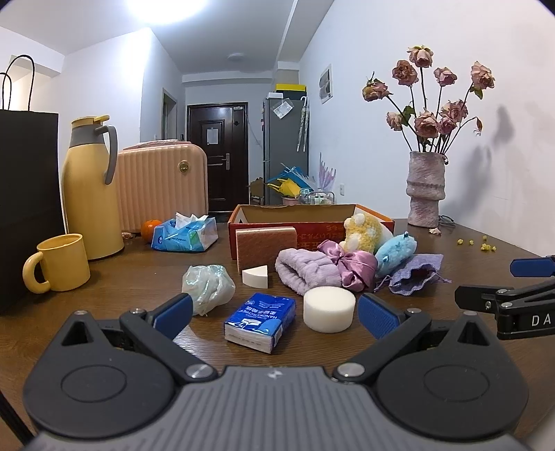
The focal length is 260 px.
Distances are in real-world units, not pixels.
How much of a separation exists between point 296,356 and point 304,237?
0.915 ft

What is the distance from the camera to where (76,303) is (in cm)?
28.9

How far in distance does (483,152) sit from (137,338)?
979 mm

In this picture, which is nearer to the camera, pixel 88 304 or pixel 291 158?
pixel 88 304

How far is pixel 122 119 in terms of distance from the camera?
7.707ft

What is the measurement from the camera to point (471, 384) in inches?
1.67

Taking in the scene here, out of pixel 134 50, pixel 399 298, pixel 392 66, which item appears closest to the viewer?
pixel 399 298

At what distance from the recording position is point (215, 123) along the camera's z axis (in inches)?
177.34

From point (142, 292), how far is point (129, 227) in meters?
0.36

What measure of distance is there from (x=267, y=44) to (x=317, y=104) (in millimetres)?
1451

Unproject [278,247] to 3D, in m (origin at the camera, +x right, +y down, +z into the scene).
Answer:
(0.003, 0.025, 0.422)

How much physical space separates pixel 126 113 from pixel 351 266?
3.00 metres

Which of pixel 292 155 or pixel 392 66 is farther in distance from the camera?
pixel 292 155

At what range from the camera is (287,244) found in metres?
0.42

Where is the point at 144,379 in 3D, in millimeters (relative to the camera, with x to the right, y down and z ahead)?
(-32, 36, 50)

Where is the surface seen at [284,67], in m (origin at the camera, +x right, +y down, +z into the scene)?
(0.127, -2.513, 3.402)

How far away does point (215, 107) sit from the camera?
173.77 inches

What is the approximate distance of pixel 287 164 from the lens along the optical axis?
3.19m

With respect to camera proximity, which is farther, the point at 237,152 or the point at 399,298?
the point at 237,152

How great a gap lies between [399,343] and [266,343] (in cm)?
18.2

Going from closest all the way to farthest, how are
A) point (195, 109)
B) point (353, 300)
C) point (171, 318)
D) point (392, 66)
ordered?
1. point (171, 318)
2. point (353, 300)
3. point (392, 66)
4. point (195, 109)

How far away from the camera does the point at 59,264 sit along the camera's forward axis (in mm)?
307

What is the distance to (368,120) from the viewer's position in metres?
1.50
